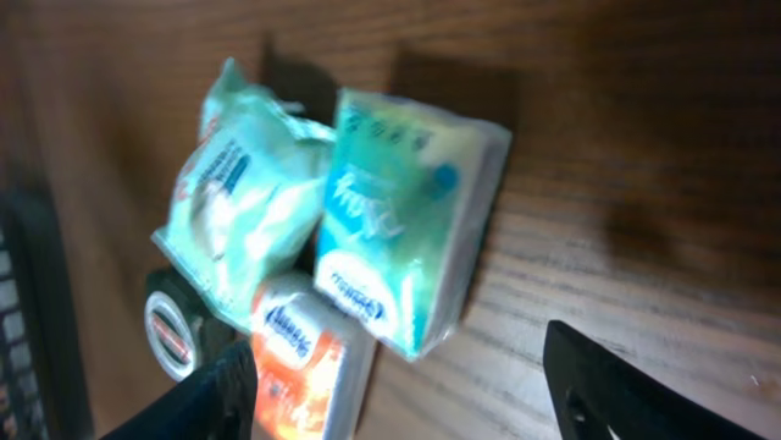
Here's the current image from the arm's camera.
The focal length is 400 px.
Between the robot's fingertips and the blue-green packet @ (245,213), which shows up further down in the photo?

the robot's fingertips

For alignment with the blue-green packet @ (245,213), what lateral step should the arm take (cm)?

left by 5.7cm

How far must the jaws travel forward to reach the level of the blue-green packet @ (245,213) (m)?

0.073m

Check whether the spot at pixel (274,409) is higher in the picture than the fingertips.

no

